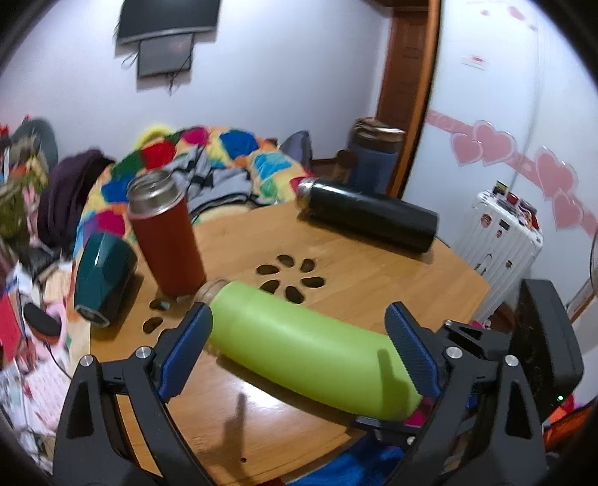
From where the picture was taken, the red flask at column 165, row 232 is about 172 mm away.
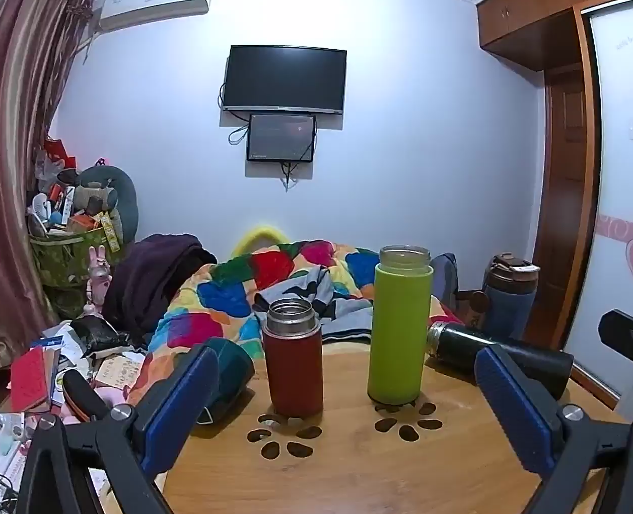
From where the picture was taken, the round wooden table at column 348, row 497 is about 204 mm away.
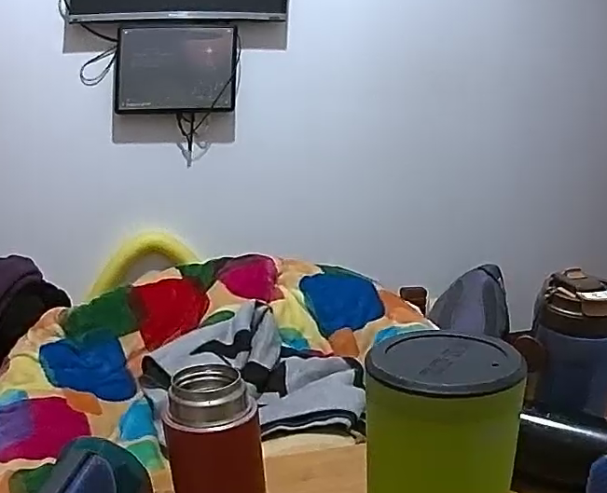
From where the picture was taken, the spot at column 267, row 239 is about 2070 mm away.
